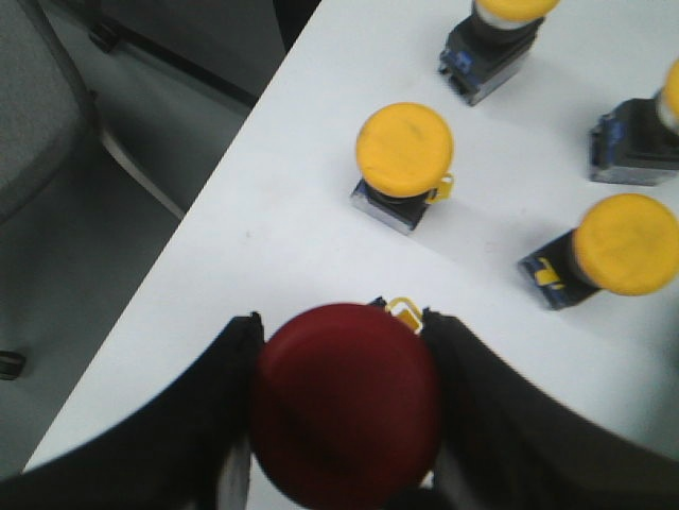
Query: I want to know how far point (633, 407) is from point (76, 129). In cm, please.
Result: approximately 62.8cm
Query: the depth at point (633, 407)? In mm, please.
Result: approximately 247mm
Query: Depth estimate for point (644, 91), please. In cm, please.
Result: approximately 27.9cm
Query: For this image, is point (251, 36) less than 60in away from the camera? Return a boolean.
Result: true
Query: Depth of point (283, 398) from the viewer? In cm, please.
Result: approximately 10.0cm
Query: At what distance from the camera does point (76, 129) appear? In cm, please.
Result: approximately 62.9cm
